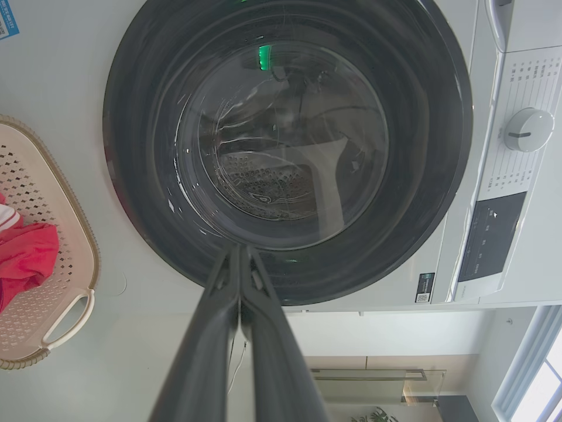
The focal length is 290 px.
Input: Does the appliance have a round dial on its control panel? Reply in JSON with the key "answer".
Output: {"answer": "yes"}
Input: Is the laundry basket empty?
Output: No, there is red fabric in it.
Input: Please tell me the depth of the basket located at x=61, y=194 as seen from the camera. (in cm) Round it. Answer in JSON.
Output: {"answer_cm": 37}
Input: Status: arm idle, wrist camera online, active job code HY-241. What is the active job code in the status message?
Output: The active job code is HY-241.
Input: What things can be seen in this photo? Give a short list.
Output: Washing machine, basket, red cloth, gripper, window
